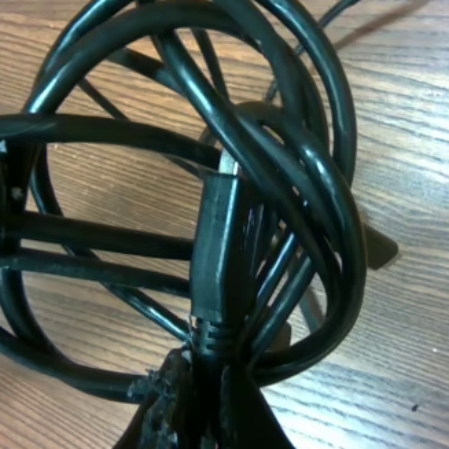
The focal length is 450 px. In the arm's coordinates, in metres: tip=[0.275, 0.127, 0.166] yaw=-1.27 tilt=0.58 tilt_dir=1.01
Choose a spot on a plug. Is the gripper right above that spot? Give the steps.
Plug: at (217, 260)
Going straight down, the gripper lands at: (337, 270)
Error right in the picture ≈ 0.005 m (measured in the arm's xy plane; from this camera angle, the point appears left of the landing spot)
Error up in the picture ≈ 0.026 m
Picture right, in the arm's axes = (cos(yaw), sin(yaw)) = (cos(-1.27), sin(-1.27)) = (0.296, -0.955)
Picture up, in the arm's axes = (-sin(yaw), cos(yaw)) = (0.955, 0.296)
Move = error right × picture right + error up × picture up = 0.005 × (0.296, -0.955) + 0.026 × (0.955, 0.296) = (0.026, 0.003) m
Goal = tip + move = (0.275, 0.127) + (0.026, 0.003) = (0.301, 0.130) m
Distance to move = √(0.026² + 0.003²) = 0.026 m
Lined up (within 0.02 m)? 0.026 ≥ 0.02, so no
